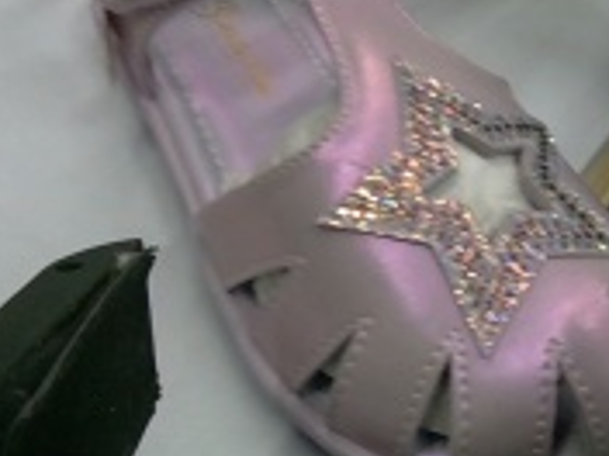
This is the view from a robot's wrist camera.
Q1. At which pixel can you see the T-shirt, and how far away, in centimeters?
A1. T-shirt not found

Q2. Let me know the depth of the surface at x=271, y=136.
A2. 14.7 centimetres

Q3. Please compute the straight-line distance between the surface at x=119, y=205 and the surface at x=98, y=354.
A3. 10.0 centimetres

